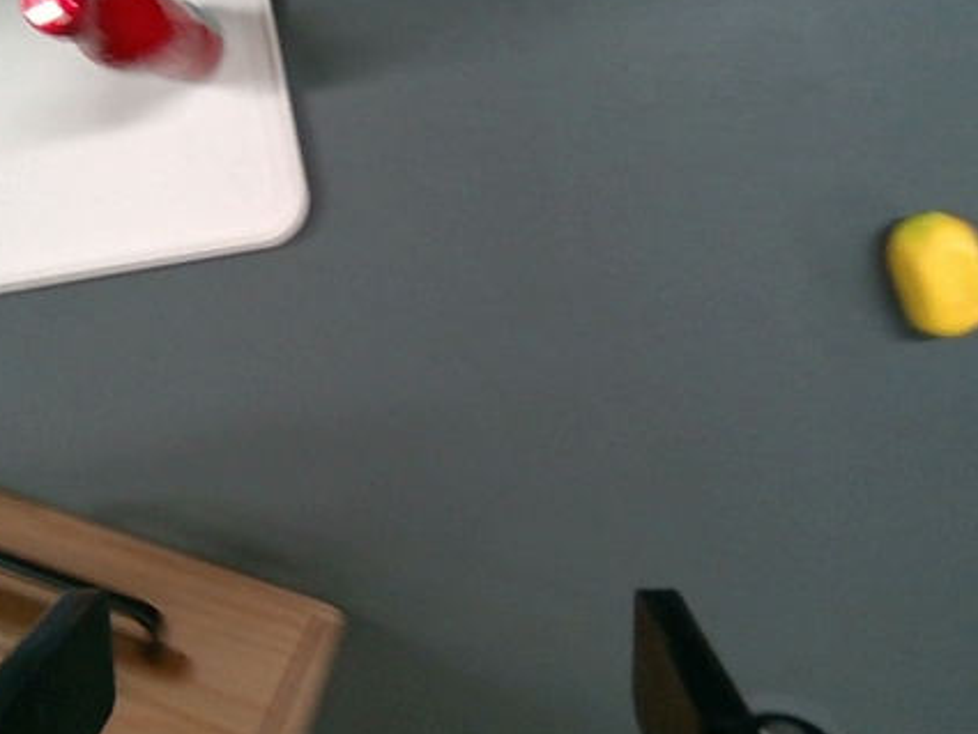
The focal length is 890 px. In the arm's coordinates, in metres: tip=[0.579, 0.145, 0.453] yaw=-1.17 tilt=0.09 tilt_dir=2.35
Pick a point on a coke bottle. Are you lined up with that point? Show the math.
Coke bottle: pixel (125, 21)
Going straight down, the gripper lands at: (464, 271)
Offset right in the picture: about -0.166 m
Offset up in the picture: about 0.149 m
Picture right, in the arm's axes = (cos(yaw), sin(yaw)) = (cos(-1.17), sin(-1.17)) = (0.390, -0.921)
Picture up, in the arm's axes = (-sin(yaw), cos(yaw)) = (0.921, 0.390)
Move = offset right * picture right + offset up * picture up = -0.166 * (0.390, -0.921) + 0.149 * (0.921, 0.390) = (0.072, 0.211) m
New position = tip + move = (0.579, 0.145) + (0.072, 0.211) = (0.651, 0.356) m
Distance to move = sqrt(0.072^2 + 0.211^2) = 0.223 m
Lined up (within 0.02 m)? 0.223 >= 0.02, so no
